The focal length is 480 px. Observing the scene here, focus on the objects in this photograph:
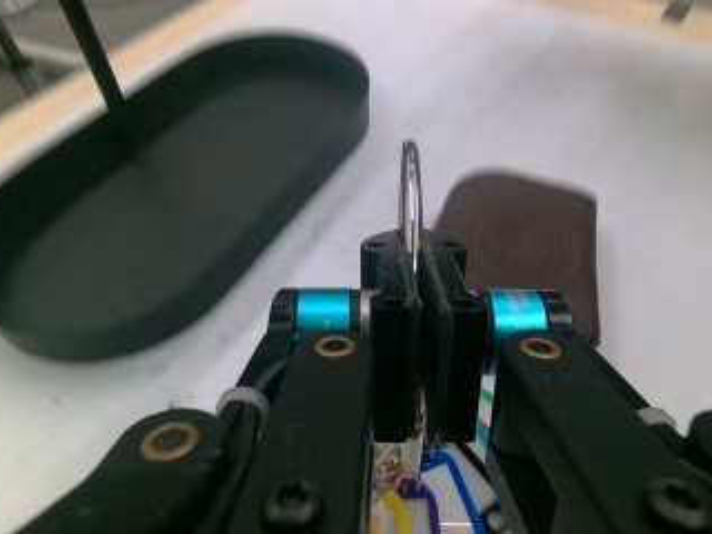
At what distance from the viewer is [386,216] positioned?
304 millimetres

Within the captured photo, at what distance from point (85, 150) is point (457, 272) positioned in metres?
0.31

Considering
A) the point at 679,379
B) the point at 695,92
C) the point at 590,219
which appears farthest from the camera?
the point at 695,92

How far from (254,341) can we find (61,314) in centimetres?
10.8

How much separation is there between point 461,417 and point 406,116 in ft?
1.03

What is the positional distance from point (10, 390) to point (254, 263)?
13.5 cm

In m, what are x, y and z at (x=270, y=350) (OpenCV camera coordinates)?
(-0.015, 0.014, 0.084)

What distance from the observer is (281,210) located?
28.4 cm

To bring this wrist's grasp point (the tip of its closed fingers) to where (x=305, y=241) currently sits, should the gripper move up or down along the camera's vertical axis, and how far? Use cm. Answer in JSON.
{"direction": "up", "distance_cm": 2.3}

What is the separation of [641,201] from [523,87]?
0.459ft

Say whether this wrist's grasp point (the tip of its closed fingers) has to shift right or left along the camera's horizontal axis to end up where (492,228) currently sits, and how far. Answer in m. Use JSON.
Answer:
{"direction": "right", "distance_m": 0.061}

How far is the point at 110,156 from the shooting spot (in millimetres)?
338

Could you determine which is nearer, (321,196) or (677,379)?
(677,379)

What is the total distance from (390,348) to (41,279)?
268 millimetres

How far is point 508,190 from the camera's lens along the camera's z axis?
274mm

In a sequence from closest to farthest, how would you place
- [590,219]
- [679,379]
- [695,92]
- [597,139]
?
[679,379] < [590,219] < [597,139] < [695,92]

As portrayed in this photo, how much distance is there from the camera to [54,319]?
0.26 m

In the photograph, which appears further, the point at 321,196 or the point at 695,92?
the point at 695,92

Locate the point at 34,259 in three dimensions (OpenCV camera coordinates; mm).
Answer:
(-190, -5, 288)

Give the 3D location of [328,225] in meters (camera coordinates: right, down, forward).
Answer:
(-0.017, -0.025, 0.301)

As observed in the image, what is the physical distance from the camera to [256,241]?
0.893 ft

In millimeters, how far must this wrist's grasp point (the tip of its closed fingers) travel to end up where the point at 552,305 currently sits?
35

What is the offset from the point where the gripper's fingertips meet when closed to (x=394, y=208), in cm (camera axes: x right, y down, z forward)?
(1.3, -4.5, 19.5)

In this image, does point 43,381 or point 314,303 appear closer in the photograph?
point 314,303

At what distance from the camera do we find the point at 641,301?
0.852 feet

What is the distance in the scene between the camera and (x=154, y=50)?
1.463ft

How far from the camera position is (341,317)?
0.296 ft
